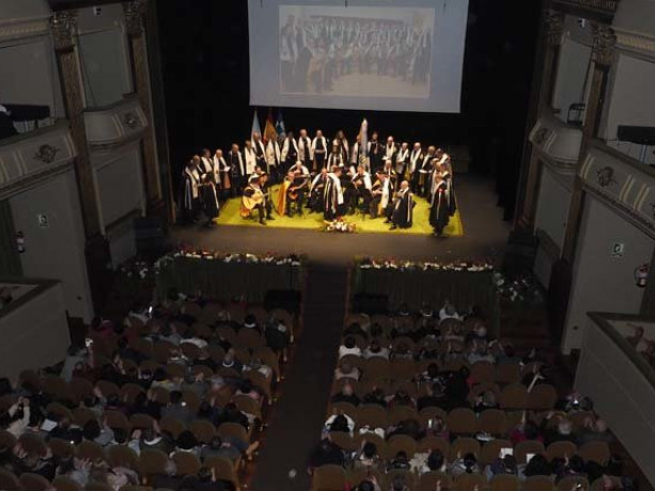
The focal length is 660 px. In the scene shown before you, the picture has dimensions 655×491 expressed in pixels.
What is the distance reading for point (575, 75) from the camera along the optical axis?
50.5 feet

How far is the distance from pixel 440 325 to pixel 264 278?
4389mm

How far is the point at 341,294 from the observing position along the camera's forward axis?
15656 mm

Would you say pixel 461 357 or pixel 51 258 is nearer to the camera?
pixel 461 357

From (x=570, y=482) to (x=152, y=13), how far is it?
14.6m

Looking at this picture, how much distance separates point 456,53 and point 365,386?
37.8 ft

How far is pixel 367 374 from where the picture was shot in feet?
40.3

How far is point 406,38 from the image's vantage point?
19142mm

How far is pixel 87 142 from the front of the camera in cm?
1483

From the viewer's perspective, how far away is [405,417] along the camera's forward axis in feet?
35.2

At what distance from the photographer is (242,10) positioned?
66.6 feet

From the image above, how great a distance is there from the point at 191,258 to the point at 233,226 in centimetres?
290

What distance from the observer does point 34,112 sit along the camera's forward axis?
1393 centimetres

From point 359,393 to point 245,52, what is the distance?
1308 centimetres

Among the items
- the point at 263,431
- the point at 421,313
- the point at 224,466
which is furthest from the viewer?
the point at 421,313

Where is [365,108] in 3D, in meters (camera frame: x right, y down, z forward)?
(1.17, -4.15, 19.89)

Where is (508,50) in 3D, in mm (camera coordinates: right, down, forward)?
(5298, -5719, 19285)

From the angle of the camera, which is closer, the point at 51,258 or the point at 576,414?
the point at 576,414

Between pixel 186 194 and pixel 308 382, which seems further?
pixel 186 194

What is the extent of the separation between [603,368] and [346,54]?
11781mm

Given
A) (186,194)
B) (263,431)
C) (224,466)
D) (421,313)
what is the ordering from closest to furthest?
(224,466)
(263,431)
(421,313)
(186,194)

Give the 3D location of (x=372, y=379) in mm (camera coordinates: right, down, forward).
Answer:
(821, 2449, 12008)

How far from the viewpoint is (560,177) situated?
14754mm
